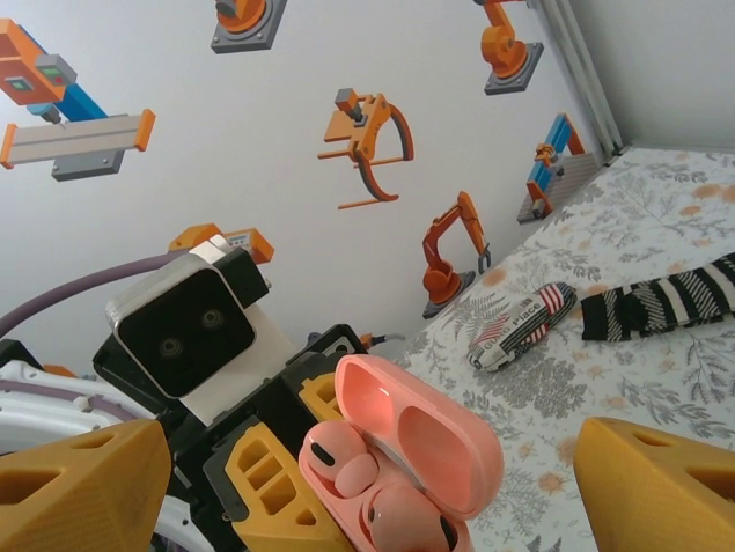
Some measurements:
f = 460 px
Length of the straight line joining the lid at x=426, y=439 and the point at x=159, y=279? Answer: 12.0 cm
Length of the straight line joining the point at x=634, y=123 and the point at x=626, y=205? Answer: 23.6 cm
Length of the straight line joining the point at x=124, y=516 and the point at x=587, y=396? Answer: 50.3 cm
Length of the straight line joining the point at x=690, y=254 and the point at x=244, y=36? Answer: 62.6 cm
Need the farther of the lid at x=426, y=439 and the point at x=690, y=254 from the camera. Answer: the point at x=690, y=254
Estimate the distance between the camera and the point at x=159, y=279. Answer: 17.4 cm
